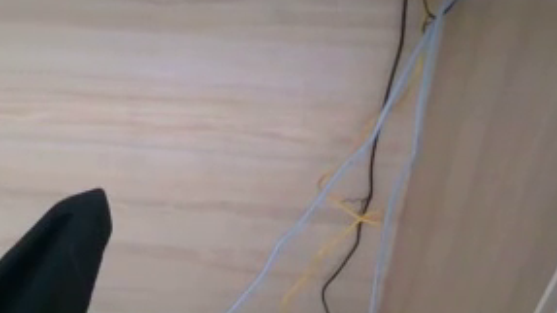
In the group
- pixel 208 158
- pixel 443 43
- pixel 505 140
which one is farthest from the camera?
pixel 208 158

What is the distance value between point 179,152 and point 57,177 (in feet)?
0.672

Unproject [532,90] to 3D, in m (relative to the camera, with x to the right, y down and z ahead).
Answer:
(0.193, -0.049, 0.496)

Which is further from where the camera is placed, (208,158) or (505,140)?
(208,158)

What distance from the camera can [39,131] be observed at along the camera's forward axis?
0.977m

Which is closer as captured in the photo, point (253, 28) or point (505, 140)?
point (505, 140)

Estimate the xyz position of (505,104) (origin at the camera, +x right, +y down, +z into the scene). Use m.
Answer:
(0.194, -0.043, 0.558)

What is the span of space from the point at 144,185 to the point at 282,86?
0.288 meters

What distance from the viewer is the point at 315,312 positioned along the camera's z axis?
3.877 feet

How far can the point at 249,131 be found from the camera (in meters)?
0.943

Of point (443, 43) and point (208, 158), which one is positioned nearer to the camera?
point (443, 43)

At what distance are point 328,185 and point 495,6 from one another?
43.2 cm

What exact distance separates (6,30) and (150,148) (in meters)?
0.239

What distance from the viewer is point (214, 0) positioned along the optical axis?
32.55 inches

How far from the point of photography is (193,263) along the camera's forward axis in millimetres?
1132

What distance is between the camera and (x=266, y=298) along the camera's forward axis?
1174 mm

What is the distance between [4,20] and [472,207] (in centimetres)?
62.3

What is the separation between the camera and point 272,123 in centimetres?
93.1

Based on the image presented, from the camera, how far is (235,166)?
0.985 meters

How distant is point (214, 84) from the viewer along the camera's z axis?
900 millimetres

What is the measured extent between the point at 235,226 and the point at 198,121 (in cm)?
20.8

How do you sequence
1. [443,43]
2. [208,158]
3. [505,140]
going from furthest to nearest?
1. [208,158]
2. [443,43]
3. [505,140]

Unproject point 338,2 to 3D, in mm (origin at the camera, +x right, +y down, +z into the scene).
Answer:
(74, -181, 812)
